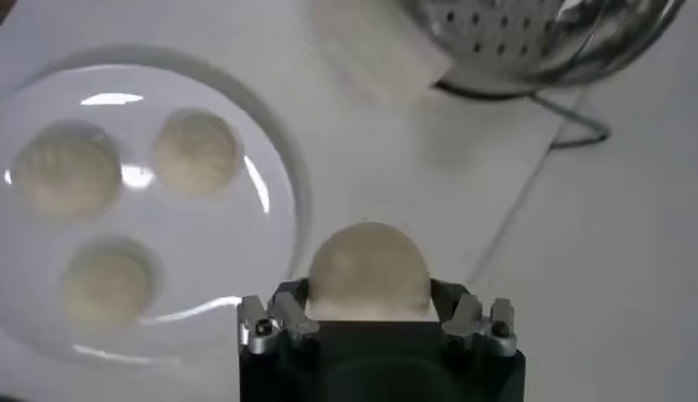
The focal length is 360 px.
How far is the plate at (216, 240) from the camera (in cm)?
43.4
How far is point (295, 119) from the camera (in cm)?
44.1
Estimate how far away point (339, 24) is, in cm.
43.1
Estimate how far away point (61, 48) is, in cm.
35.5
